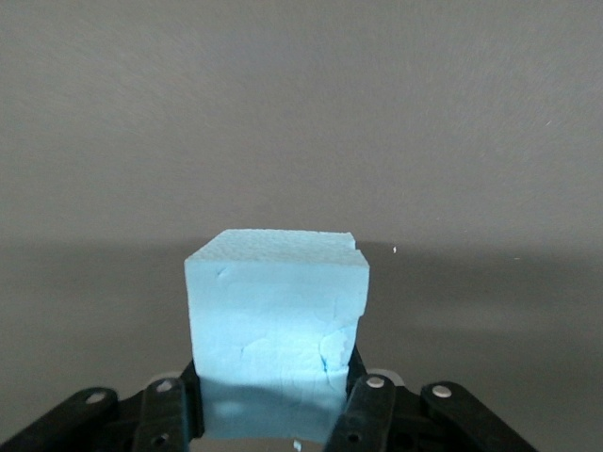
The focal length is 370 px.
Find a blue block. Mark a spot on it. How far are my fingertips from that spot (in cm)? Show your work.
Where the fingertips would meet: pixel (281, 368), depth ≈ 16.4 cm
Blue block: pixel (277, 297), depth ≈ 11.6 cm
Ahead = object depth - fingertip depth = 11.6 - 16.4 = -4.8 cm
Right of the fingertips ≈ 0.2 cm
Down from the fingertips ≈ -4.1 cm
Straight-line distance = √(ahead² + right² + down²) = √((-4.8)² + 0.2² + (-4.1)²) = 6.3 cm
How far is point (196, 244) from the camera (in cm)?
22.8
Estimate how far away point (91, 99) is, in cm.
21.5
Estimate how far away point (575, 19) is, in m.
0.201
